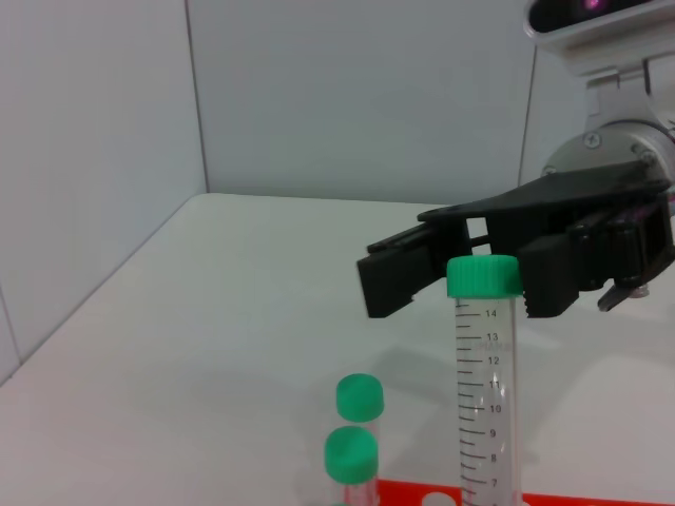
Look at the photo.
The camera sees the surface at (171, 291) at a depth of 23.1 inches.
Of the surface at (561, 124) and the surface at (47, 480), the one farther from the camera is the surface at (561, 124).
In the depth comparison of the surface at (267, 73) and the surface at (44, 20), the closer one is the surface at (44, 20).
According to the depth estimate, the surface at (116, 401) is 17.8 inches from the camera.
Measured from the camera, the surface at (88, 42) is 21.1 inches away.
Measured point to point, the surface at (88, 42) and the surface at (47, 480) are 13.6 inches apart.
